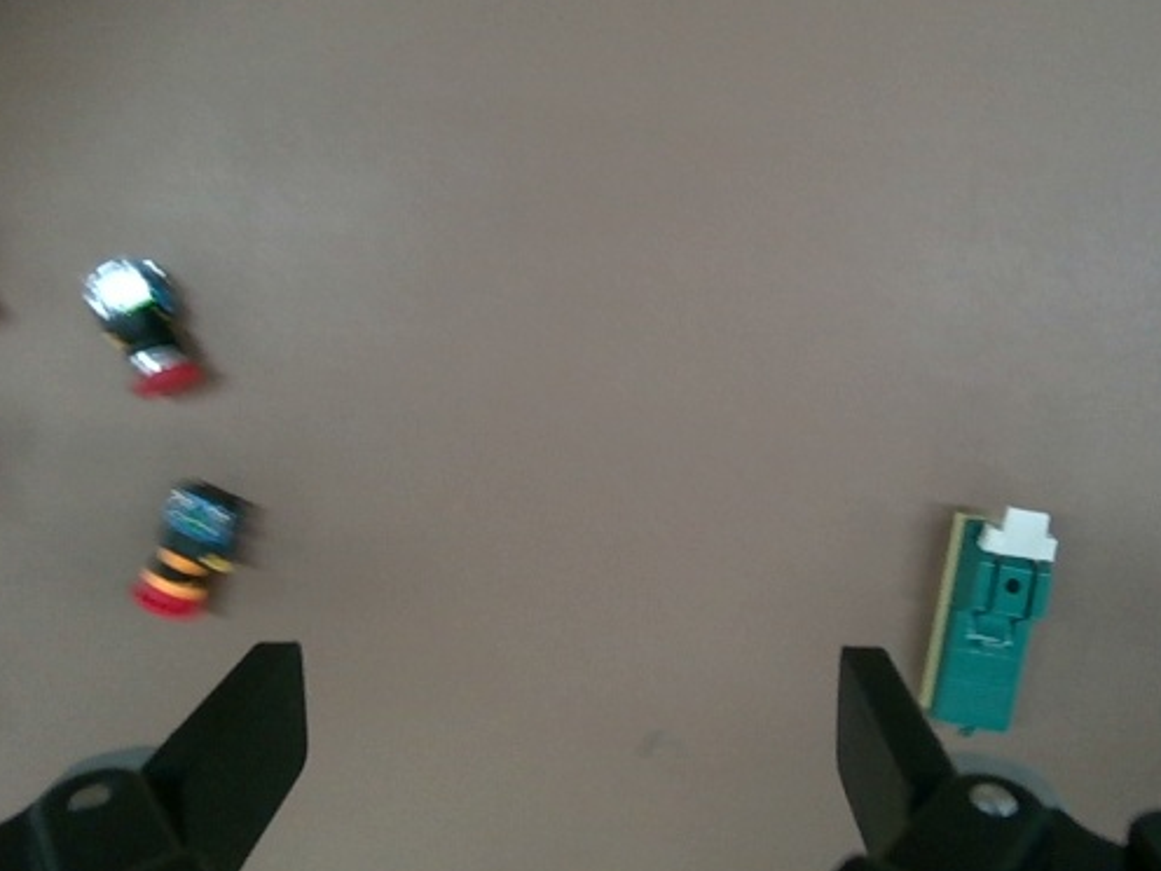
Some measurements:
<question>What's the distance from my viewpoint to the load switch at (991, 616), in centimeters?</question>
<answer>50.9</answer>
